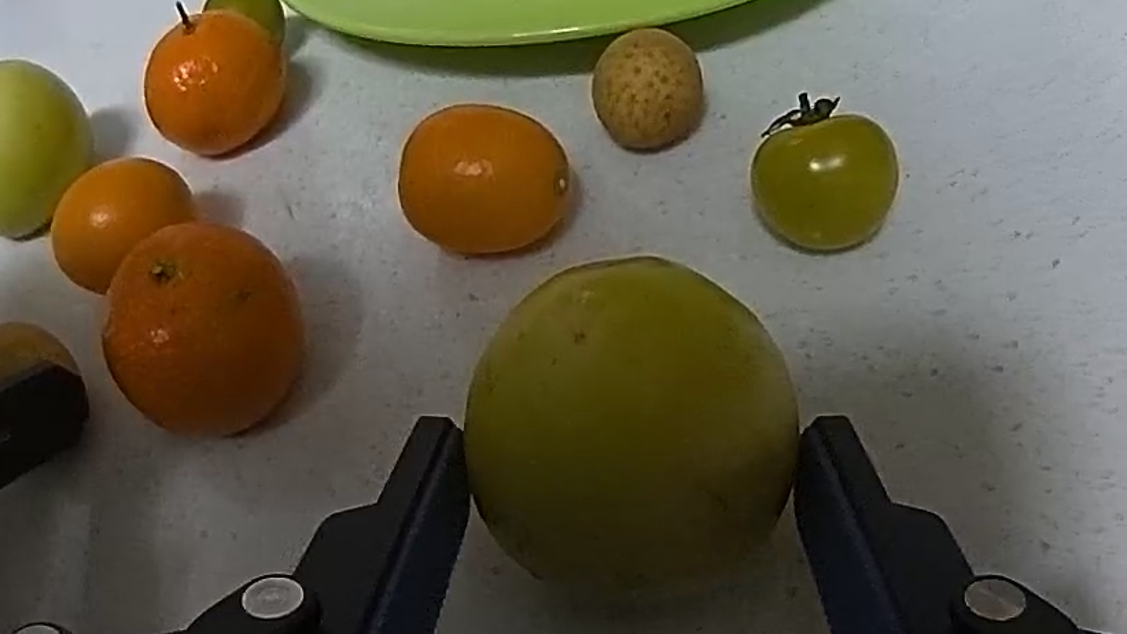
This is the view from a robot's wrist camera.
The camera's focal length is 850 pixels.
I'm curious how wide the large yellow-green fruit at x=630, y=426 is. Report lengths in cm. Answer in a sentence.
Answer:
The span of the large yellow-green fruit at x=630, y=426 from edge to edge is 4.4 centimetres.
